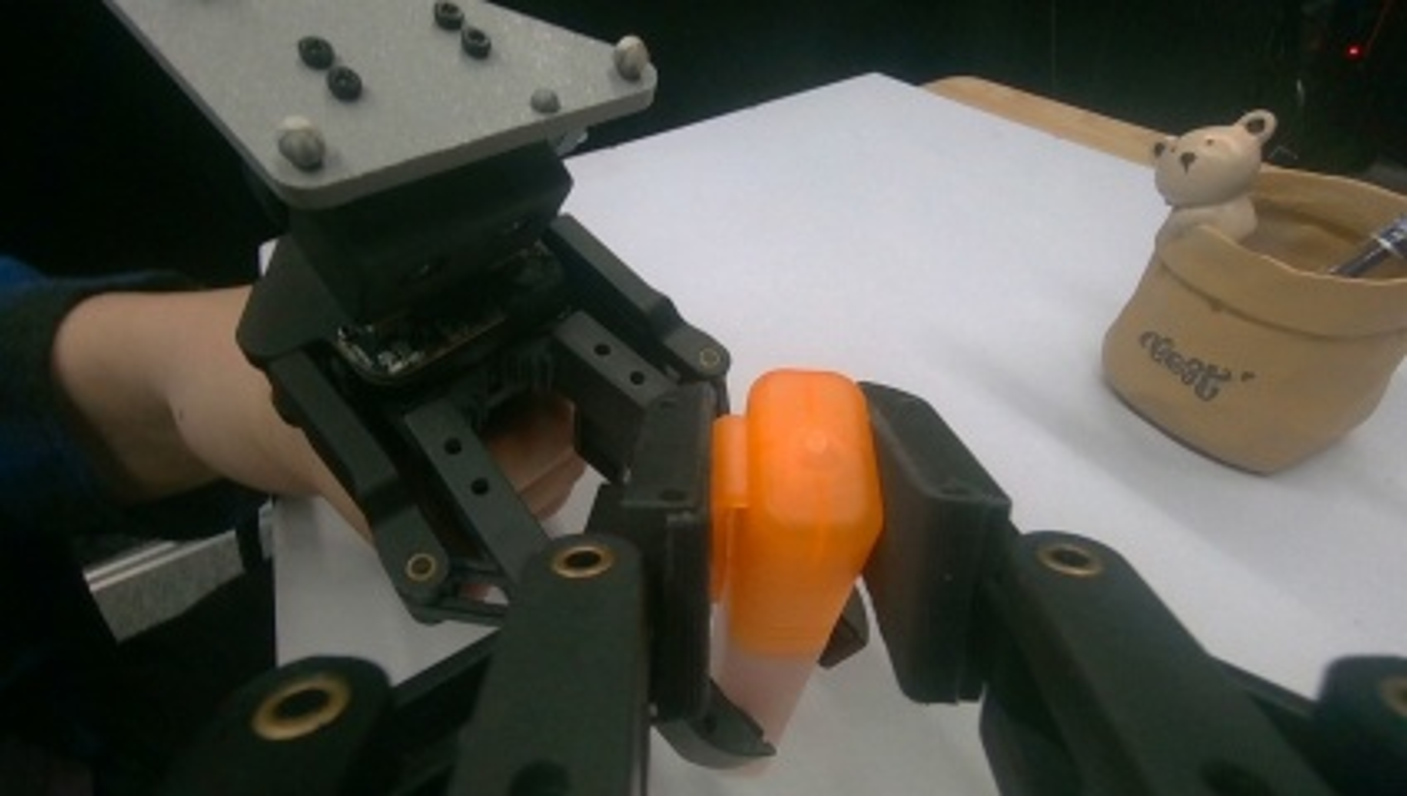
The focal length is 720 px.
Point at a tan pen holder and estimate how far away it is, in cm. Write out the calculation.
Location: (1252, 343)
Endpoints: (1195, 446), (1353, 184)
Size in the image = sqrt((1353 - 1195)**2 + (446 - 184)**2) = 306 px
Real size ~ 9.9 cm
Depth = focal length * real size / size in the image = 720 * 9.9 / 306 = 23.3 cm
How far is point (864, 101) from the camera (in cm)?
57.1
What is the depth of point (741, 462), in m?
0.090
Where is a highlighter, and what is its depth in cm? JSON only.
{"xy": [798, 515], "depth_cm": 8.4}
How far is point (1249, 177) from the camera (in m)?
0.217
